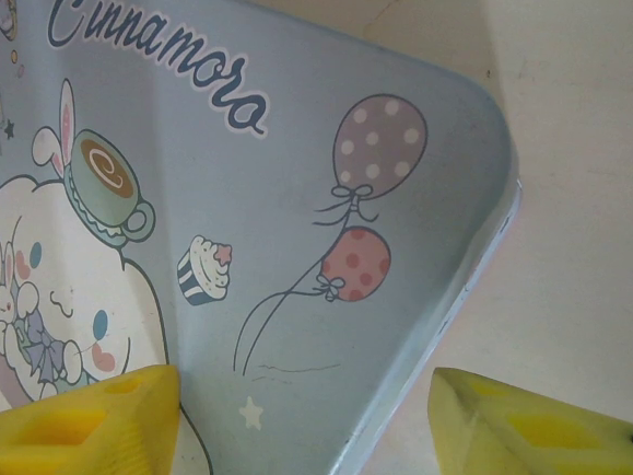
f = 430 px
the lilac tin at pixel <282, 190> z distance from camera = 8 centimeters.
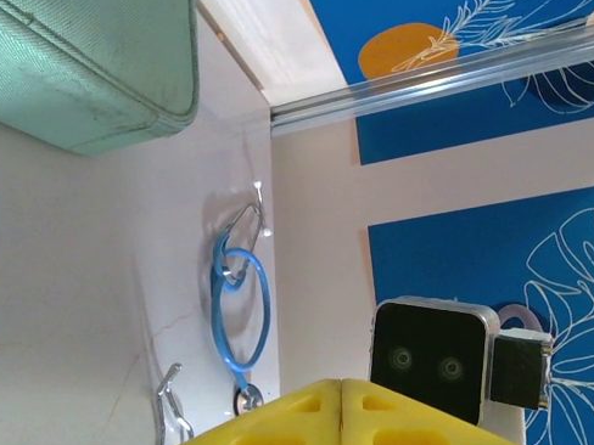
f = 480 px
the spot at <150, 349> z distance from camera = 41 centimeters.
